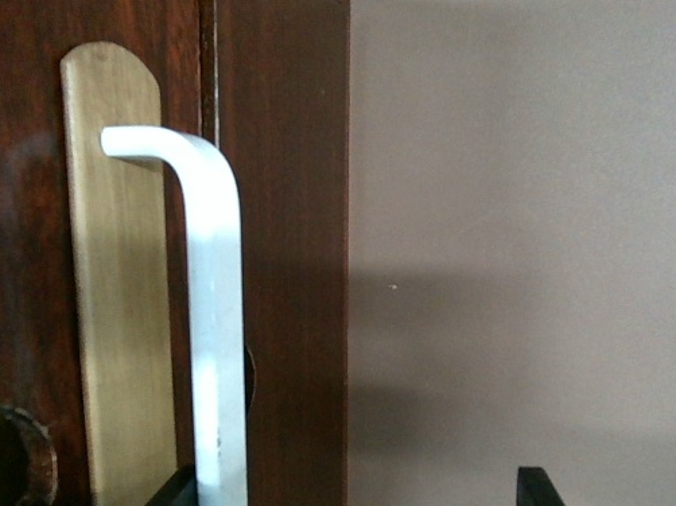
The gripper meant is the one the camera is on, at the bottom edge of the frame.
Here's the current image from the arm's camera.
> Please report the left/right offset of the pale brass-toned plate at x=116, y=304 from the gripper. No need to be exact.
Should be 6 cm to the left.
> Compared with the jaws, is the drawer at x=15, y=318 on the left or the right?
Left, that's it.
